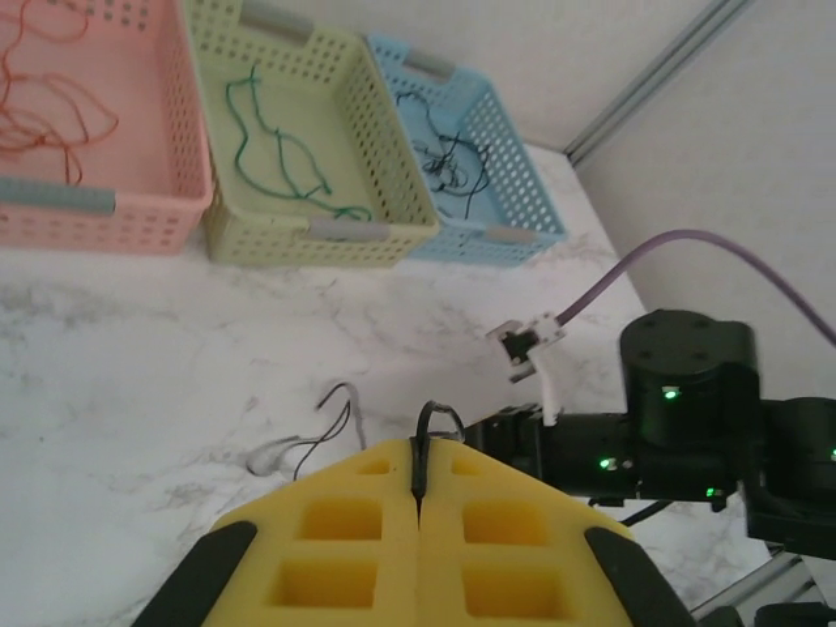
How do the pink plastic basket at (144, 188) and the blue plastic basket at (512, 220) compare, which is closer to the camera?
pink plastic basket
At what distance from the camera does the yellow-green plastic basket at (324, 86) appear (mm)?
628
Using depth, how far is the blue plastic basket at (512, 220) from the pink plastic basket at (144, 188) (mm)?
443
